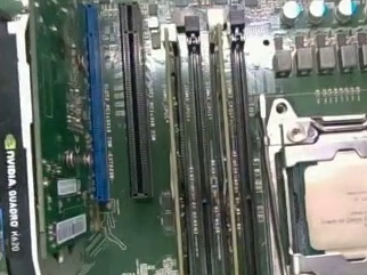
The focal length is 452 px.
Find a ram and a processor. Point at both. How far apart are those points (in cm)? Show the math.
Ram: pixel (230, 192), depth ~ 21.0 cm
Processor: pixel (350, 202), depth ~ 20.6 cm
Gap in the image plane ~ 5.5 cm
Depth gap = 21.0 - 20.6 = 0.4 cm
Straight-line distance = sqrt(gap in the image plane**2 + depth gap**2) = sqrt(5.5**2 + 0.4**2) = 5.5 cm
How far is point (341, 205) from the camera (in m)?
0.206
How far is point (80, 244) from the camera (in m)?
0.182
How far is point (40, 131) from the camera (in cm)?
14.1
